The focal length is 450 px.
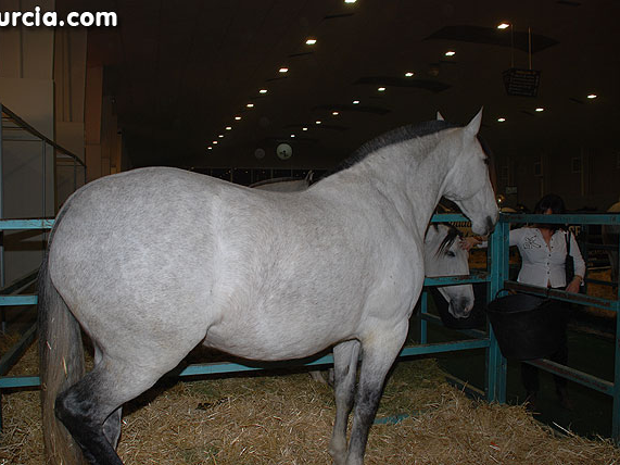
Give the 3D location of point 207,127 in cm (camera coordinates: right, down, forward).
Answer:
(-470, -483, 2094)

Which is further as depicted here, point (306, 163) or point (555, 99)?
point (306, 163)

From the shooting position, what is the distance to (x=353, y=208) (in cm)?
233

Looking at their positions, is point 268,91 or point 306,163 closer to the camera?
point 268,91

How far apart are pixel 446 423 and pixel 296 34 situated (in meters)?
8.58

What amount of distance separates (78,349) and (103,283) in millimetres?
679

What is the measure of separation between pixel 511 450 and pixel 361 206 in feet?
6.20

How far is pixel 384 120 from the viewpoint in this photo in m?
19.2

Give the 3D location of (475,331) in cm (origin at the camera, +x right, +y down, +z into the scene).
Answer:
(141, 85, 389)

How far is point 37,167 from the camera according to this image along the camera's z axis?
19.4ft

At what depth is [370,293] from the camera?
7.50 ft

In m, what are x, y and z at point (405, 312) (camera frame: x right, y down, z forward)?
(0.52, 0.43, 2.47)

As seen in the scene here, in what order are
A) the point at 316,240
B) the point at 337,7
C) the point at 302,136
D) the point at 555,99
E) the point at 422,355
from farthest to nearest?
the point at 302,136, the point at 555,99, the point at 337,7, the point at 422,355, the point at 316,240

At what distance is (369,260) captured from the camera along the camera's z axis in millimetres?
2237

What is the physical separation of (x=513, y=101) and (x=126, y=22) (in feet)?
40.1

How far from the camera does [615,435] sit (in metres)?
2.77

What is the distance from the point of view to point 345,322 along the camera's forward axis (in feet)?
7.23

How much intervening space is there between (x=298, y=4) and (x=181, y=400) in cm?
696

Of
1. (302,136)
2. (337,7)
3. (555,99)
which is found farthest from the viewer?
(302,136)

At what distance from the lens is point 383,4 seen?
26.8 ft

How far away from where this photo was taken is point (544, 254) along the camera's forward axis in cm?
411

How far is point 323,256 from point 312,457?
1.55 m
